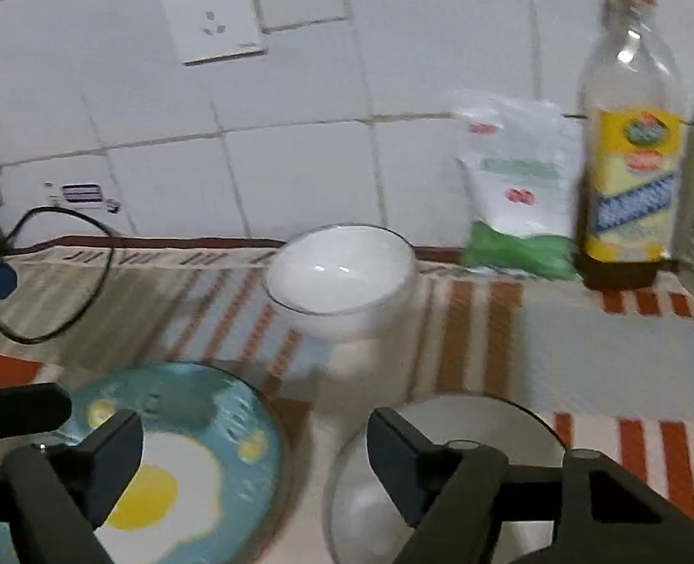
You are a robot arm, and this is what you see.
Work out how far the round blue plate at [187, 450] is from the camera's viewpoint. 34.2 cm.
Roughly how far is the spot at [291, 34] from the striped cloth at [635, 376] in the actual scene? 39.0 cm.
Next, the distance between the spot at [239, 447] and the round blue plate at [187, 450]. 3.9 cm.
